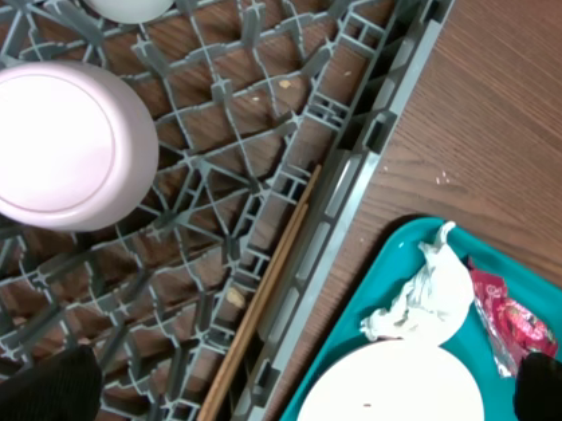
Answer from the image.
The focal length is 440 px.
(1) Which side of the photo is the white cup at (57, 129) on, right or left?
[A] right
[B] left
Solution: B
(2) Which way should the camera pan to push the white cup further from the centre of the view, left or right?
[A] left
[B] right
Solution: B
